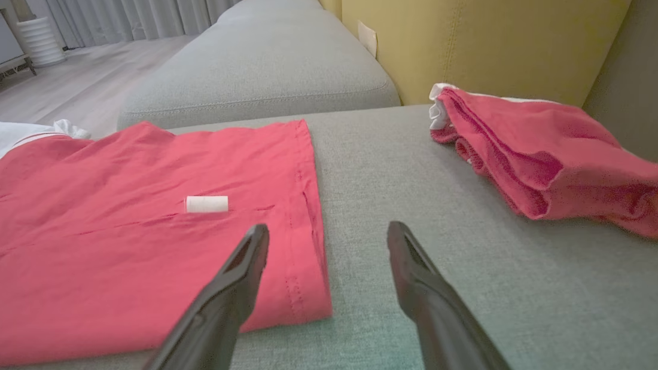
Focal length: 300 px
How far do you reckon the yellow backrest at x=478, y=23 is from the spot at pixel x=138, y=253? Roughly 51.1 centimeters.
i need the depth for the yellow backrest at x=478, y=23 Roughly 44.4 centimeters.
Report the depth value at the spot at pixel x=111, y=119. Roughly 142.9 centimeters.
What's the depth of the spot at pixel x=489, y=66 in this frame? Roughly 47.5 centimeters.
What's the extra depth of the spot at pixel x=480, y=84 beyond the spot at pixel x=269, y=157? Roughly 23.1 centimeters.
